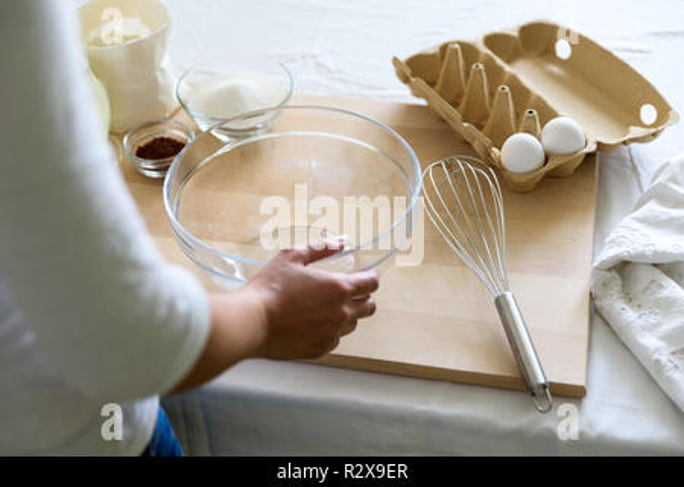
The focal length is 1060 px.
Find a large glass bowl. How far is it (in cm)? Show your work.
Position in the image: (292, 192)
Edge pixels: (167, 207), (420, 177)
Size in the image = √((420 − 167)² + (207 − 177)²) = 255 px
Real size ≈ 24.0 cm
Distance from the camera = focal length × real size / size in the image = 1060 × 24.0 / 255 = 99.8 cm
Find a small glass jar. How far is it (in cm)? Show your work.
Position in the image: (149, 136)
Edge pixels: (131, 162), (184, 124)
Size in the image = √((184 − 131)² + (162 − 124)²) = 65 px
Real size ≈ 6.6 cm
Distance from the camera = focal length × real size / size in the image = 1060 × 6.6 / 65 = 107.6 cm
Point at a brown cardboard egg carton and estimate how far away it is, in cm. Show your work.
Position in the image: (535, 95)
Edge pixels: (399, 73), (675, 113)
Size in the image = √((675 − 399)² + (113 − 73)²) = 279 px
Real size ≈ 28.1 cm
Distance from the camera = focal length × real size / size in the image = 1060 × 28.1 / 279 = 106.8 cm
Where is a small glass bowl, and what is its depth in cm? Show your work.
Position in the image: (237, 76)
Edge pixels: (177, 98), (292, 90)
Size in the image = √((292 − 177)² + (98 − 90)²) = 115 px
Real size ≈ 12.0 cm
Distance from the camera = focal length × real size / size in the image = 1060 × 12.0 / 115 = 110.6 cm
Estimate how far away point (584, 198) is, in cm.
98.9
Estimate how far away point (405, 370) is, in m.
0.865
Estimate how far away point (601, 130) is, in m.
1.049
